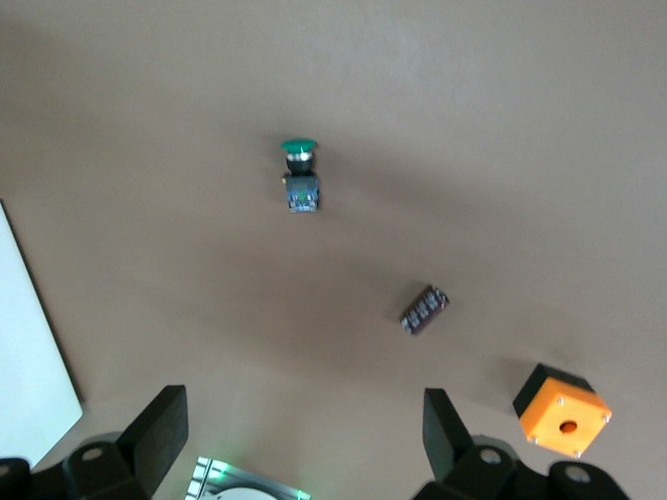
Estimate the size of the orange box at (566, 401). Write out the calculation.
True size ≈ 10.6 cm
Opposite edges: (537, 445), (582, 378)
Size in pixels = √((582 - 537)² + (445 - 378)²) = 81 px
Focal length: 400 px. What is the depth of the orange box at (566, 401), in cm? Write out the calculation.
Distance = focal length × true size / size in pixels = 400 × 10.6 / 81 = 52.3 cm
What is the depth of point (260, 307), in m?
0.548
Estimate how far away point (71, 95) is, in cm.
47.1
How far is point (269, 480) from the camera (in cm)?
66.3
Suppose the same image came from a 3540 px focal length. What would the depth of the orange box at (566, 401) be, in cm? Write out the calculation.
Distance = focal length × true size / size in pixels = 3540 × 10.6 / 81 = 463.3 cm
